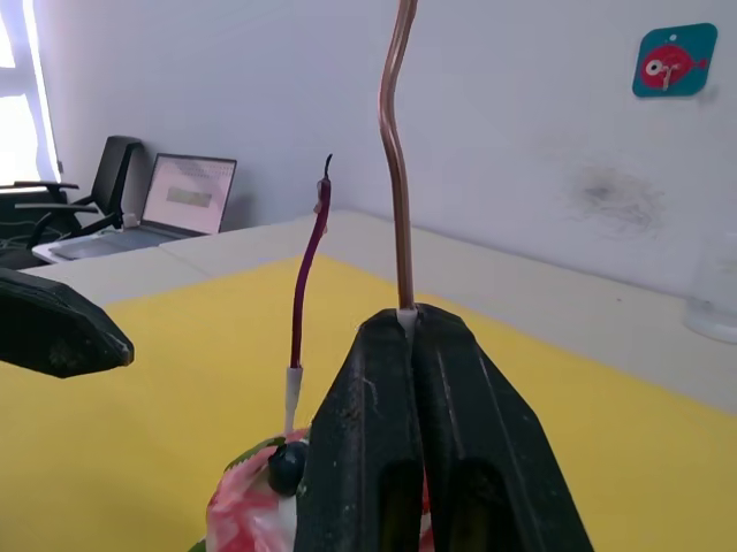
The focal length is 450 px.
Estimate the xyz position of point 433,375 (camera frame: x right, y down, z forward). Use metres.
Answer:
(0.010, 0.016, 0.070)

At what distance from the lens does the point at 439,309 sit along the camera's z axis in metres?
0.090

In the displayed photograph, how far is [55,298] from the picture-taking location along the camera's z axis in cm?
13.1

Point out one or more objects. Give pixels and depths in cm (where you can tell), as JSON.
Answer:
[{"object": "blue sticker", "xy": [674, 60], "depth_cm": 51.0}, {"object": "laptop screen", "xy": [191, 193]}]

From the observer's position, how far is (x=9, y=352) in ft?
0.437

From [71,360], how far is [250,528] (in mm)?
72

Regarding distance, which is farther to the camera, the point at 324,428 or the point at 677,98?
the point at 677,98

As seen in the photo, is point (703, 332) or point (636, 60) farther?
point (636, 60)

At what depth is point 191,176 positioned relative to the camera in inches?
48.72

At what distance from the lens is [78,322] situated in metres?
0.129

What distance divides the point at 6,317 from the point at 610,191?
2.072ft

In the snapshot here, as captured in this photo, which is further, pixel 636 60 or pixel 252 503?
pixel 636 60

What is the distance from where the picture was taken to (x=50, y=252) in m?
1.070

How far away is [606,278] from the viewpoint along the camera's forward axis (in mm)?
601

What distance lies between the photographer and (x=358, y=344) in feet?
0.258

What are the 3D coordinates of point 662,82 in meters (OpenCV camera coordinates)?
(0.343, -0.226, 0.522)

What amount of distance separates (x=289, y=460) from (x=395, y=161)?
0.089 meters
